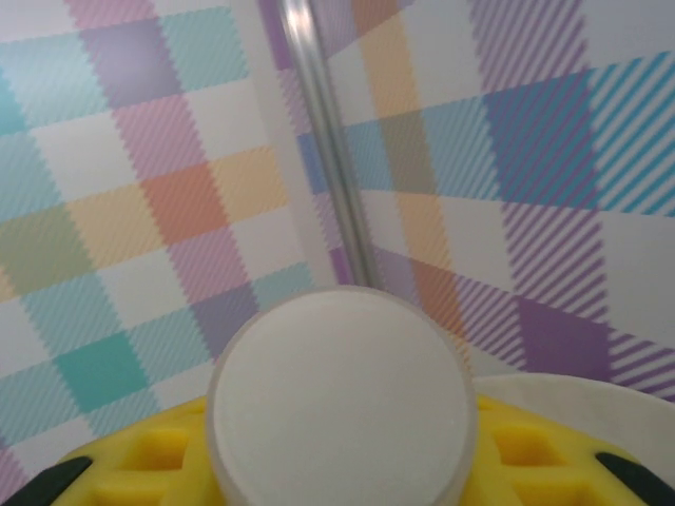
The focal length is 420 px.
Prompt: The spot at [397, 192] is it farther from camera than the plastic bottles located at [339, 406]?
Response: yep

